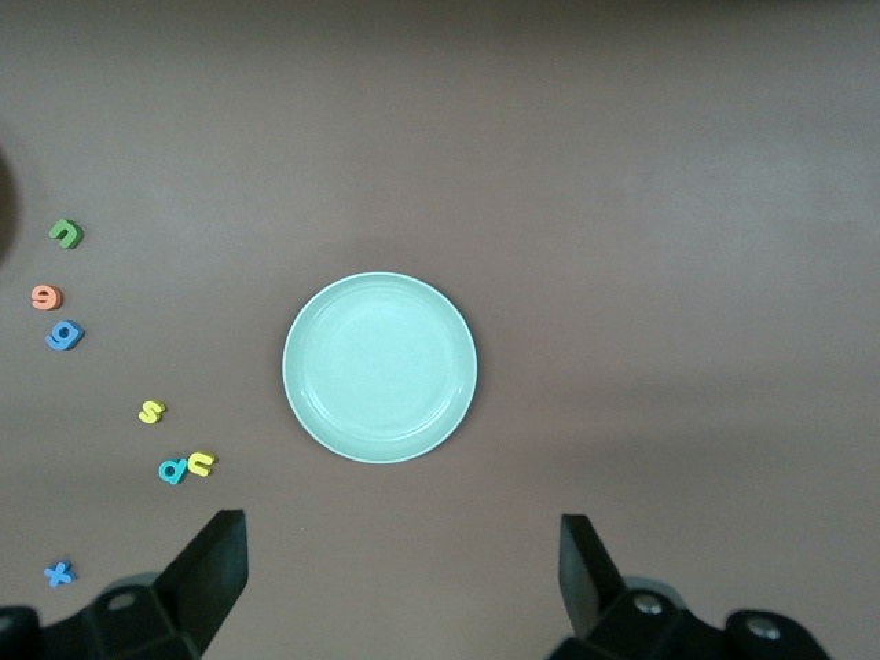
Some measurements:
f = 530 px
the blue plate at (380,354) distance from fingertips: 40.5 centimetres.
